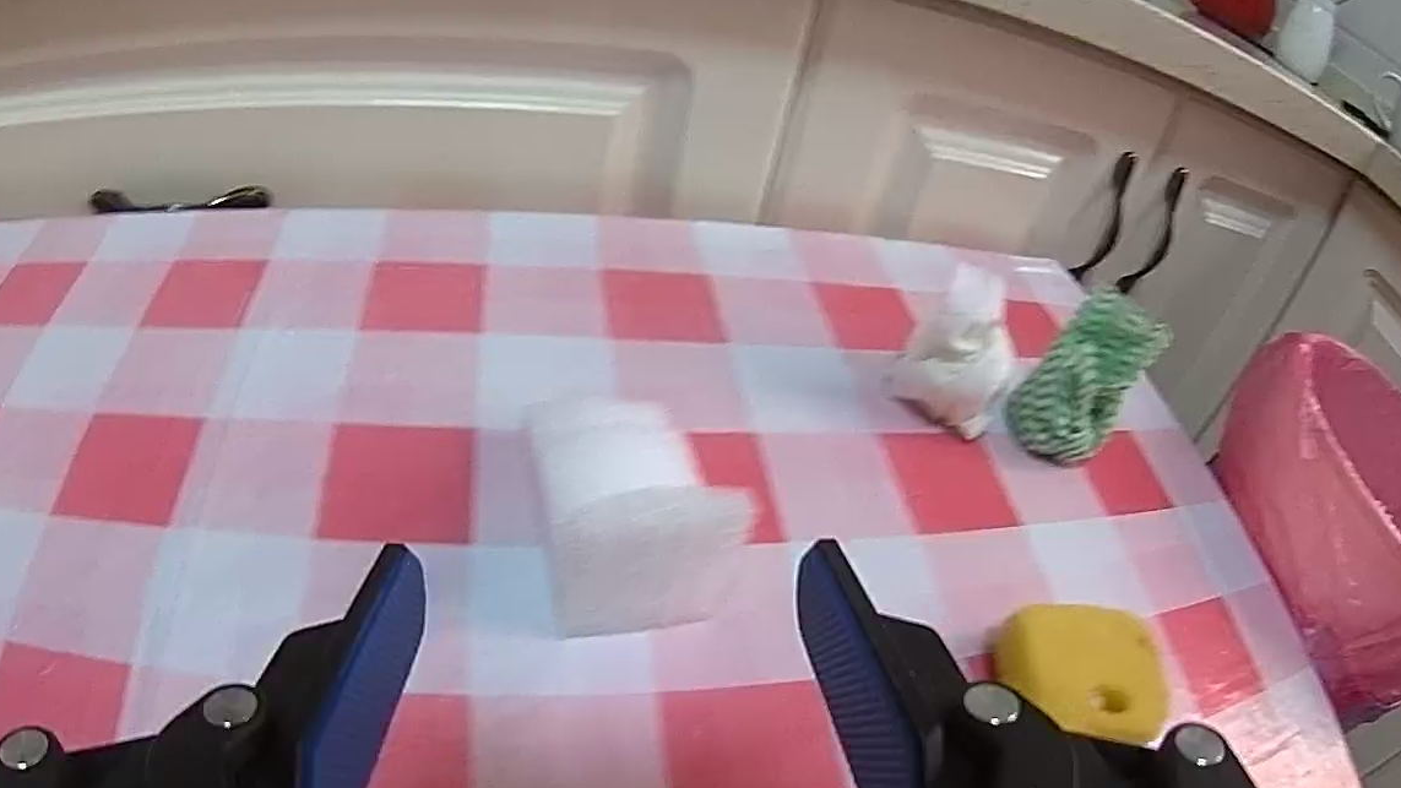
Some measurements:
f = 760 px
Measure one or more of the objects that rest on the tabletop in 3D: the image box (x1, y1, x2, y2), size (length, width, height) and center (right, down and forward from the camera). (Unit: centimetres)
- white paper roll: [528, 400, 754, 635], [8.2, 5.4, 6.1], [-2.5, 3.0, 24.1] cm

